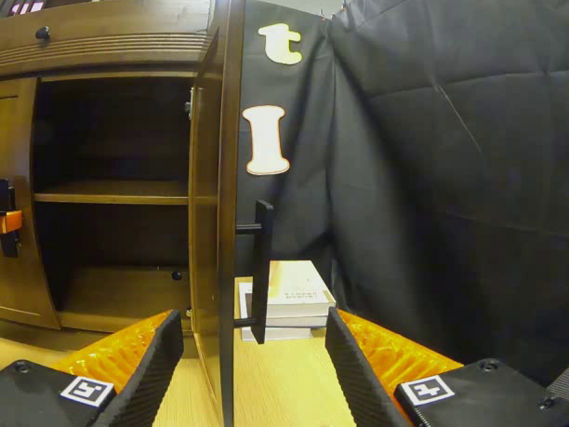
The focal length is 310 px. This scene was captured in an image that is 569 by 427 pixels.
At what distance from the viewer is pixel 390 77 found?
0.860m

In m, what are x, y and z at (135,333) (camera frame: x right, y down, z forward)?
(-0.066, 0.064, 0.114)

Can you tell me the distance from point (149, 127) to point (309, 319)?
679 millimetres

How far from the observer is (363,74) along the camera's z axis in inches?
39.21

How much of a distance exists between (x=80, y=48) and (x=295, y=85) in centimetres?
103.7

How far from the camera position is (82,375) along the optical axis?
0.074 metres

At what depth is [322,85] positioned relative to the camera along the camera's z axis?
1.226 meters

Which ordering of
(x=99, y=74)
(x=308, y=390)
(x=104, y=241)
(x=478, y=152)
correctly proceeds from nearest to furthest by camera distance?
(x=99, y=74), (x=308, y=390), (x=478, y=152), (x=104, y=241)

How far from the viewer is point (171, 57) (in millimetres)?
362

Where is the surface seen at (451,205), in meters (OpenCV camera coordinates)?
(0.442, -0.016, 0.702)

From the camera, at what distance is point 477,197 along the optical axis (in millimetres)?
619

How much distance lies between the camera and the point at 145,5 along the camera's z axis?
0.332 m

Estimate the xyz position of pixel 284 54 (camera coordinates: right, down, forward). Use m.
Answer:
(0.015, -0.828, 1.199)

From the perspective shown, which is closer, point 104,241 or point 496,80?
point 496,80

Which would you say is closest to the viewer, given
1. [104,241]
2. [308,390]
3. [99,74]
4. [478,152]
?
[99,74]

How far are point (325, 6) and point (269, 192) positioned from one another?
1.182m

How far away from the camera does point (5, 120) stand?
295 mm

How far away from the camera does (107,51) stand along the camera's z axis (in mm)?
331

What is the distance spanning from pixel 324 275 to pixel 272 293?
2.106ft

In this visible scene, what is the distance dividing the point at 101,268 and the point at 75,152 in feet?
1.259

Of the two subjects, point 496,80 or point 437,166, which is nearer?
point 496,80

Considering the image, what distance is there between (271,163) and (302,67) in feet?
1.794
